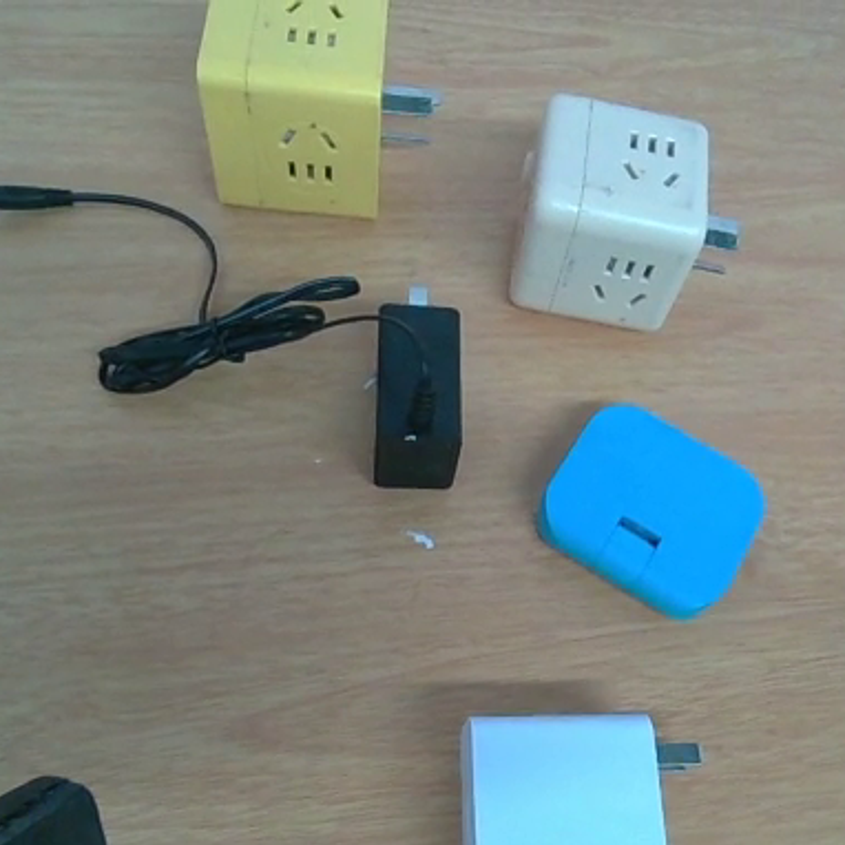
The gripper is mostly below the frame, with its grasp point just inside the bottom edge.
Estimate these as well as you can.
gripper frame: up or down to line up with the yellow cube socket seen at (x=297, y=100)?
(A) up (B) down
(A)

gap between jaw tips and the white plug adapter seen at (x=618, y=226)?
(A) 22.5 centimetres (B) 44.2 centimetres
(A)

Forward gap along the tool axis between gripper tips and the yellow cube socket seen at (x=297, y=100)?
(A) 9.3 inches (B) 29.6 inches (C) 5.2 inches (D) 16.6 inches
(A)

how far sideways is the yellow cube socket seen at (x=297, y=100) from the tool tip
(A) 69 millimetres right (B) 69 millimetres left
(B)

